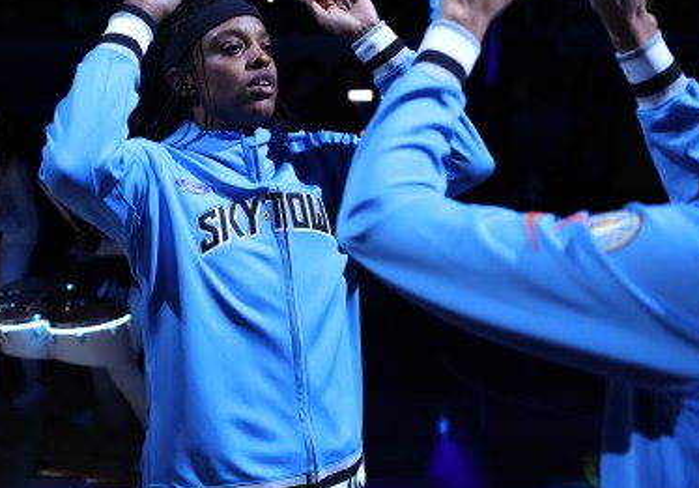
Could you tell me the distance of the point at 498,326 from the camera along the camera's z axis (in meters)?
1.10

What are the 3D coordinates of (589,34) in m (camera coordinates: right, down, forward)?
(2.93, -2.55, 13.54)

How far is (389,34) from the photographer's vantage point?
2349 millimetres

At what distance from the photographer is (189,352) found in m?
2.15

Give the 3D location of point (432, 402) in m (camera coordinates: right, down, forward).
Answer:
(0.48, 0.92, 6.46)

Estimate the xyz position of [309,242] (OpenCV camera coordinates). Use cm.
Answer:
(-8, 0, 224)

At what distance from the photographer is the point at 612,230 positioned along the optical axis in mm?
1085

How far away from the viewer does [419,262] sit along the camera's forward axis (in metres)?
1.10

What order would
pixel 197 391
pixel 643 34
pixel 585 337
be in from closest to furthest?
pixel 585 337, pixel 643 34, pixel 197 391

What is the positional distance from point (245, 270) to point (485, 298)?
44.5 inches

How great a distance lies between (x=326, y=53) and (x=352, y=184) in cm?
1185

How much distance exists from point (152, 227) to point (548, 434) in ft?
13.1

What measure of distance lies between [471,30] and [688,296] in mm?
390

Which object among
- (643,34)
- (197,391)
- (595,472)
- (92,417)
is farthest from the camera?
(92,417)

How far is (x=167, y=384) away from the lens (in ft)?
7.17

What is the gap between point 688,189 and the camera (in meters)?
1.74

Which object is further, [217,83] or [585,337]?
[217,83]

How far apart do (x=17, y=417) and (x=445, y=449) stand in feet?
7.73

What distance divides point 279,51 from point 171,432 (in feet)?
35.8

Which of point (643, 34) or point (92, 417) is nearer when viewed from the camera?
point (643, 34)

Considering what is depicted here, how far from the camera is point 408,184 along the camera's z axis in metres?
1.14

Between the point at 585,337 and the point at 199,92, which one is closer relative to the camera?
the point at 585,337

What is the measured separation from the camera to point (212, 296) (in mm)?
2165
